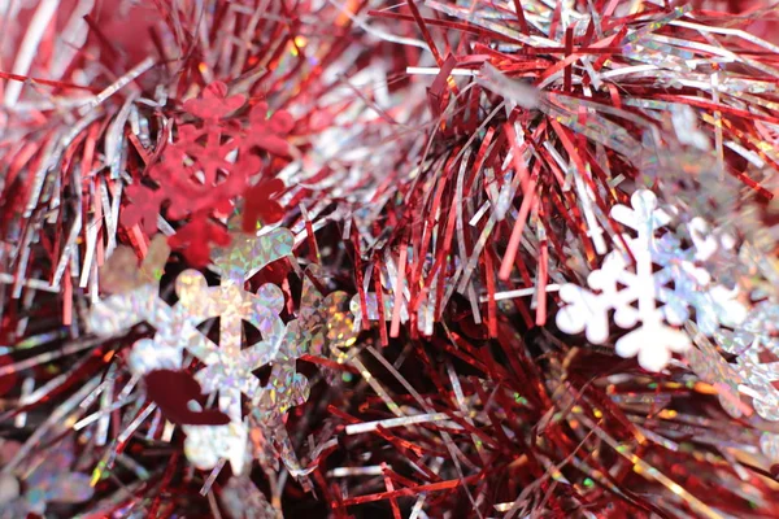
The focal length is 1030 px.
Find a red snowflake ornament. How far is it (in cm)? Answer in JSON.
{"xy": [210, 173], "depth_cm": 11.7}
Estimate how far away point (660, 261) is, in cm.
11.6
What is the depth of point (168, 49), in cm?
13.7
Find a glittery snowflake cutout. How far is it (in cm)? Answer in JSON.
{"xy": [648, 289], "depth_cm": 11.4}
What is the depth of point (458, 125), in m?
0.125
